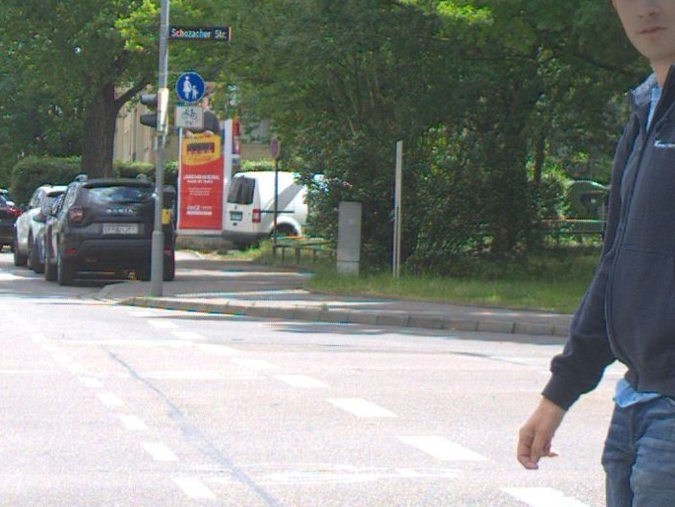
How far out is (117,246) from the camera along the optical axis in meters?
49.9

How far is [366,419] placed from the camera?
1944 centimetres

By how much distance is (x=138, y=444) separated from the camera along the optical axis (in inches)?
690

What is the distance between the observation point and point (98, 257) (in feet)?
165

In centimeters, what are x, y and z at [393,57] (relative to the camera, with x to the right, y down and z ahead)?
(88, -302, 5082)

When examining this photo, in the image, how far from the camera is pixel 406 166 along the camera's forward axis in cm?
4806

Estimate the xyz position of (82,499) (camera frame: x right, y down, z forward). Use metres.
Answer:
(-1.12, 1.07, 14.42)

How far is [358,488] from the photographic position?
15230 millimetres

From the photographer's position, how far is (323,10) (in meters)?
44.7

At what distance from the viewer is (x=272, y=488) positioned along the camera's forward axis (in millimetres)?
15204

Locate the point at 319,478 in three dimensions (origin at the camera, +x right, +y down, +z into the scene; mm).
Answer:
(-88, 1076, 15893)

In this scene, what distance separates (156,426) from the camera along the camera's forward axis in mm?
18607
